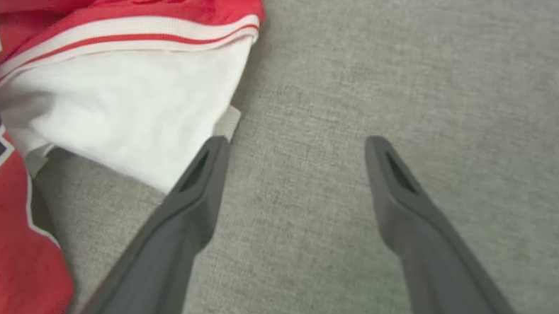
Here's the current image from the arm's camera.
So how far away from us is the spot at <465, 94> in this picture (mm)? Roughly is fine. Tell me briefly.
Seen from the camera, the spot at <465, 94> lies at a depth of 146 millimetres.

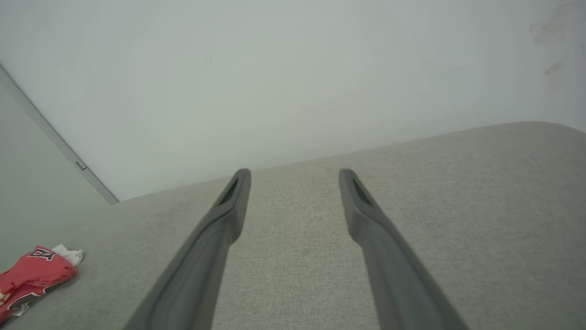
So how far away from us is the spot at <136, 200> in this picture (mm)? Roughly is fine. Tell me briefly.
Seen from the camera, the spot at <136, 200> lies at a depth of 609 millimetres.

